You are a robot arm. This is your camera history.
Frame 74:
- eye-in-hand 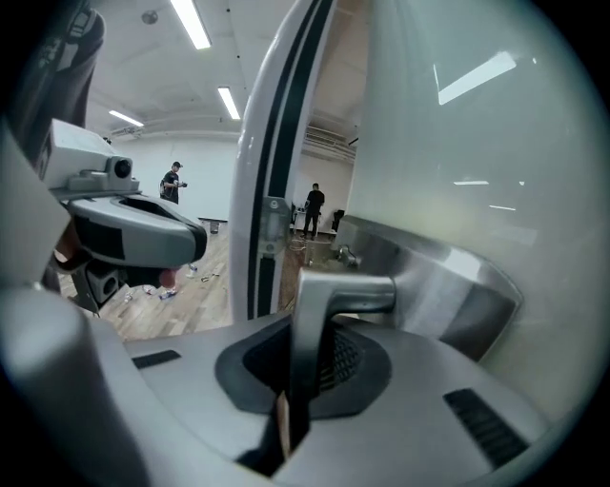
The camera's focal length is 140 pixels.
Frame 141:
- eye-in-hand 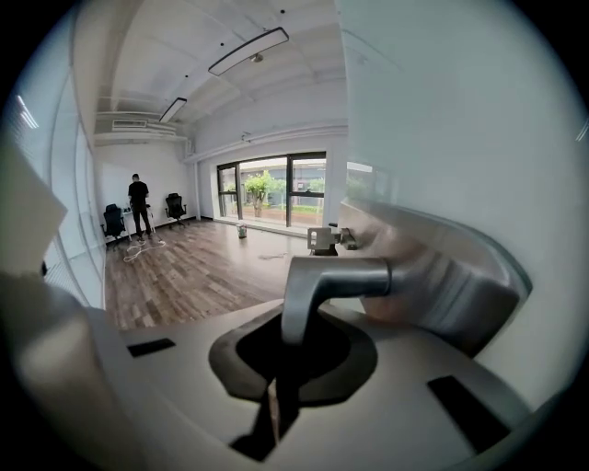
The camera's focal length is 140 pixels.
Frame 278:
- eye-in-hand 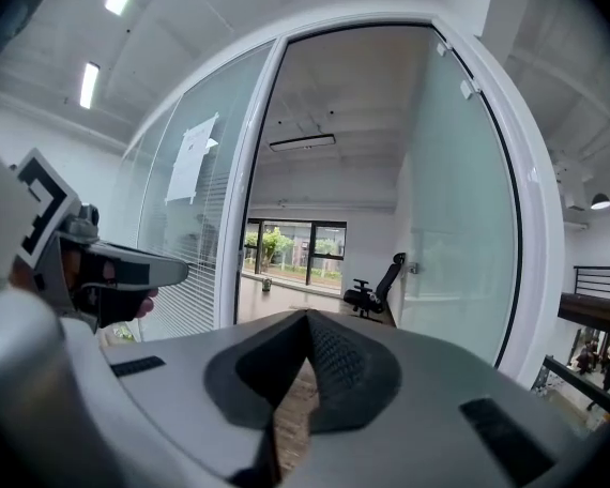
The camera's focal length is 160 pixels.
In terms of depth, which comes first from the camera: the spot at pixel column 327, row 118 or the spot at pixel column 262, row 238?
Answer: The spot at pixel column 327, row 118.
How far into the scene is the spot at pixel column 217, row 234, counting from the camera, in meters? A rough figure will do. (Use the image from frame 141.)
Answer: 3.02 meters.
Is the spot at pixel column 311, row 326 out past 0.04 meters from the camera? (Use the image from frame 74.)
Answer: Yes.
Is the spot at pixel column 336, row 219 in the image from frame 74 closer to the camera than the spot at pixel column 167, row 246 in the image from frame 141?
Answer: No.
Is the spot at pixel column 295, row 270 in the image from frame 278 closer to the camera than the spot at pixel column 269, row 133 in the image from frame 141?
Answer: No.
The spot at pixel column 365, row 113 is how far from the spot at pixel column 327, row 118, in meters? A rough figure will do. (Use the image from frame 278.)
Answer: 0.66 meters.
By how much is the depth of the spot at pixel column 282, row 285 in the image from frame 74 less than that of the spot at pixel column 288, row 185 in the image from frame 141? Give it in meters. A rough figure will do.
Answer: 1.24 meters.
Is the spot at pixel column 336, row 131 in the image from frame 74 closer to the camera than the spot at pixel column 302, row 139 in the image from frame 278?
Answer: No.
